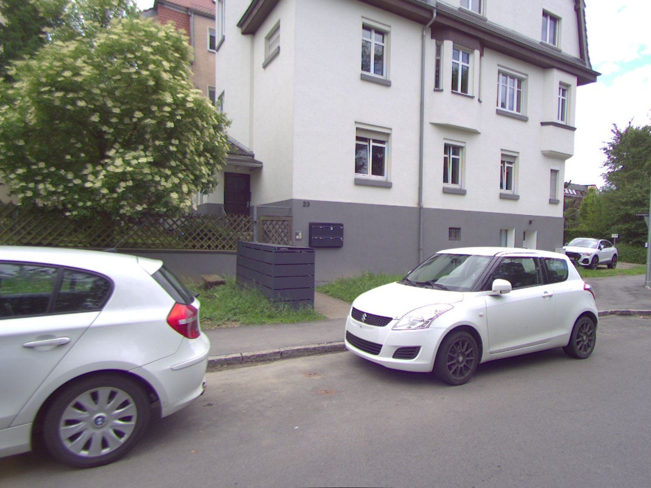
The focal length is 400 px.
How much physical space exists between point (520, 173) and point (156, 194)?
14.8 m

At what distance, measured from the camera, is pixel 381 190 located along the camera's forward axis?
13679 mm

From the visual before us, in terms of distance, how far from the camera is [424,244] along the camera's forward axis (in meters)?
14.6

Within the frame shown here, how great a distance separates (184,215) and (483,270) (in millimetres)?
6843

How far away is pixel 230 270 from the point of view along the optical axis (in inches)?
443

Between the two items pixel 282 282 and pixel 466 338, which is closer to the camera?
pixel 466 338

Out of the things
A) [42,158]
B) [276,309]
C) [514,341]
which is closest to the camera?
[514,341]

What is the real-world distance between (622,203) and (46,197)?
3628cm

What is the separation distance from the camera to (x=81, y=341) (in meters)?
3.33

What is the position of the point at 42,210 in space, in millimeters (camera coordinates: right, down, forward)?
(-6053, -690, 8952)

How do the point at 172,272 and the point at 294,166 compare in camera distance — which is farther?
the point at 294,166

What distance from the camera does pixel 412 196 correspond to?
14408mm

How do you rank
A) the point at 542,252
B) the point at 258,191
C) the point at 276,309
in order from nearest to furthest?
1. the point at 276,309
2. the point at 258,191
3. the point at 542,252

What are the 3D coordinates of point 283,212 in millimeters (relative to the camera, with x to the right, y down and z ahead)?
(-1307, -960, 12656)

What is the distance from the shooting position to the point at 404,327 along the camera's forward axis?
4.38 meters

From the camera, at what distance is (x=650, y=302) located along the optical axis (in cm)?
1203

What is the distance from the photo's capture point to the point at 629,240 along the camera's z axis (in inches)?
1131

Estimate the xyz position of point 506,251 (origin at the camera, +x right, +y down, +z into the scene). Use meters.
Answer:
(7.96, 0.31, 17.13)

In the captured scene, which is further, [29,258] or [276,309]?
[29,258]

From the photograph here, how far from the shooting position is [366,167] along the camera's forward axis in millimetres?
13789

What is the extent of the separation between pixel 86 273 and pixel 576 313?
10.1 metres

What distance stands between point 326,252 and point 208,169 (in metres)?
4.21

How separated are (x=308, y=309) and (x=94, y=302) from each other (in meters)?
4.91
